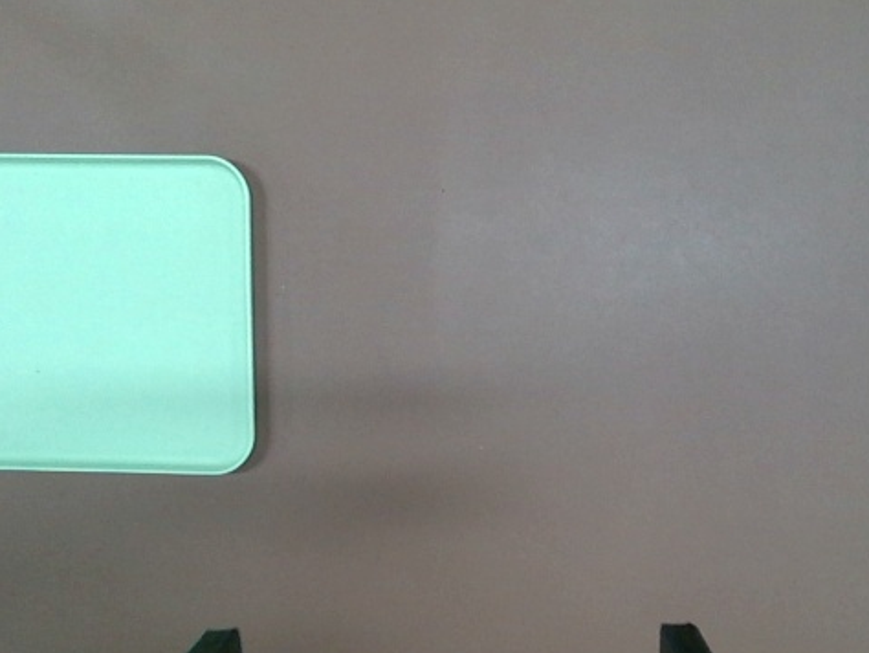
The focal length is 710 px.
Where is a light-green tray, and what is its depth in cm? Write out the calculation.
Position in the image: (81, 340)
Edge pixels: (81, 156), (81, 470)
Span in the image = 470 − 156 = 314 px
Physical span ≈ 26.7 cm
Depth = focal length × physical span / span in the image = 710 × 26.7 / 314 = 60.4 cm
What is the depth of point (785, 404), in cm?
59.2
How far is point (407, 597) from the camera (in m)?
0.622
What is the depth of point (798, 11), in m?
0.556
